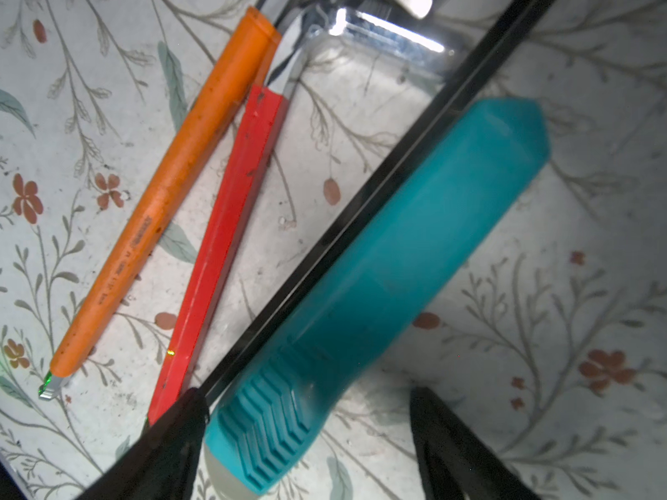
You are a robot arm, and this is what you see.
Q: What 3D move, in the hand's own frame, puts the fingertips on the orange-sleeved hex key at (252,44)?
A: left 1.5 cm, up 9.9 cm and forward 3.6 cm
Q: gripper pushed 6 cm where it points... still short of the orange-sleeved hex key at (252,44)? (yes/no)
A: no
